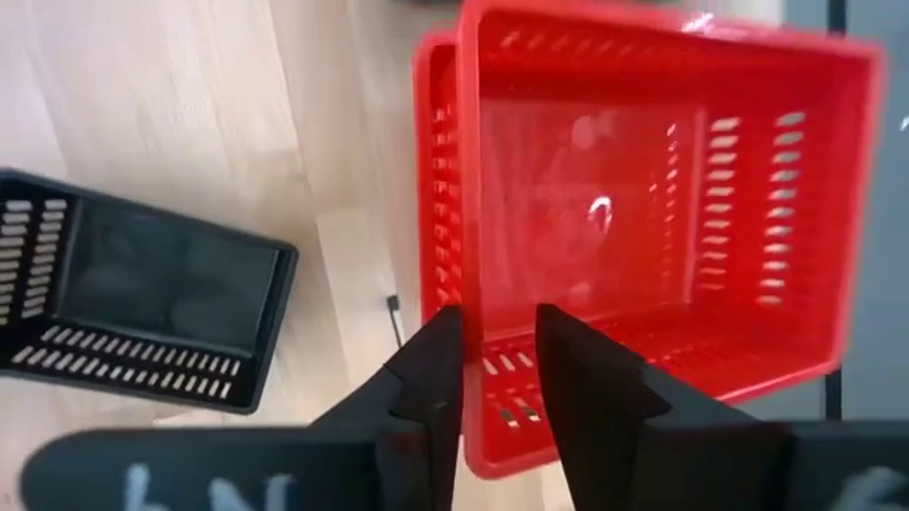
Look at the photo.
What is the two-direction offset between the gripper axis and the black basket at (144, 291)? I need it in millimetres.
Move the gripper 215 millimetres left and 74 millimetres down.
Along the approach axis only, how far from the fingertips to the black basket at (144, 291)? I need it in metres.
Roughly 0.179 metres.
